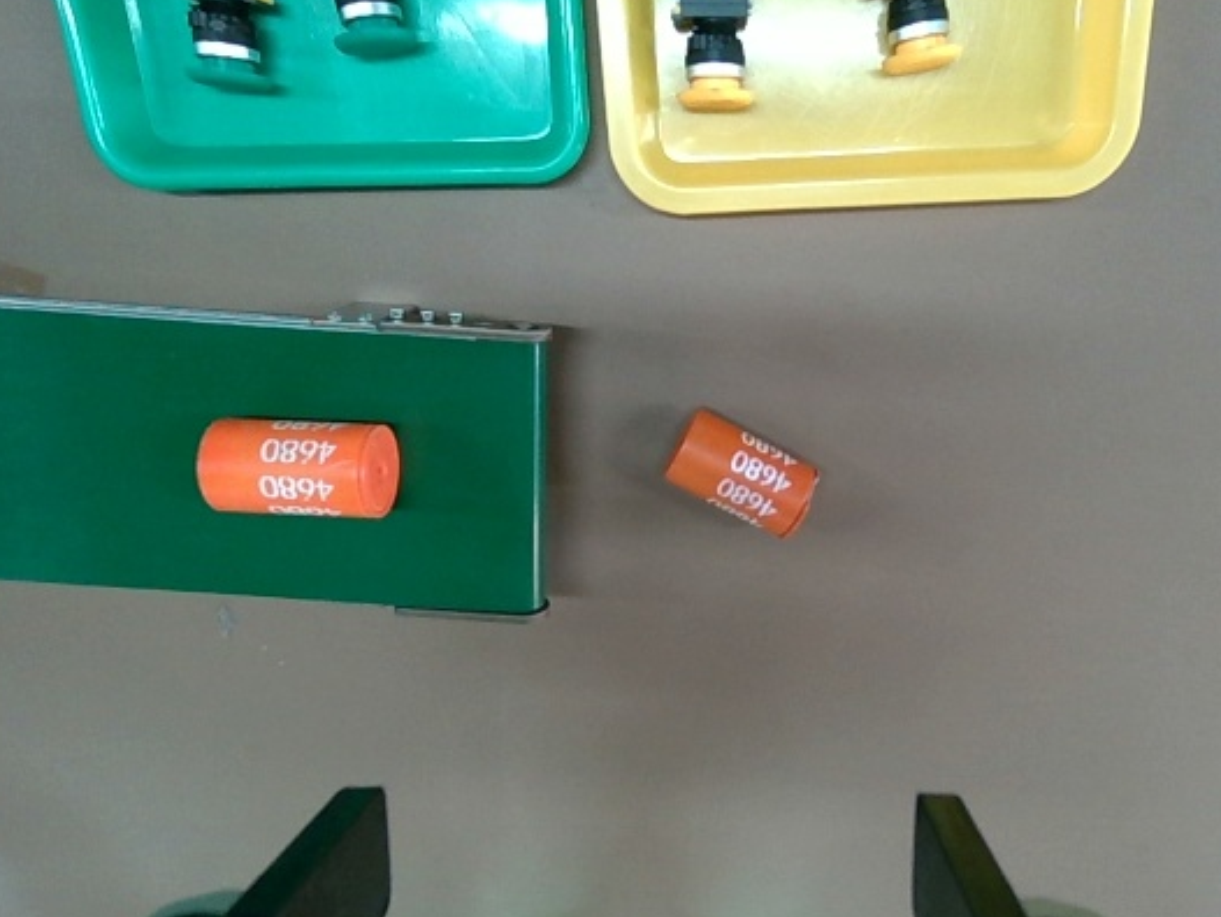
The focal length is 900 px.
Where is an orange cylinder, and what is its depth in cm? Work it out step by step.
Pixel: (286, 467)
Edges: (297, 515), (301, 422)
Span in the image = √((301 − 297)² + (515 − 422)²) = 93 px
True span ≈ 4.6 cm
Distance = focal length × true span / span in the image = 900 × 4.6 / 93 = 44.5 cm
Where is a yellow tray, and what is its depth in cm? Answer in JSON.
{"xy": [1029, 114], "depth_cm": 46.8}
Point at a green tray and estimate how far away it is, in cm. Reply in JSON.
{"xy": [96, 398], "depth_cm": 44.9}
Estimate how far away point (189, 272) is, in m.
0.50
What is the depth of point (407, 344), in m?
0.44
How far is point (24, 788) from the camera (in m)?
0.62
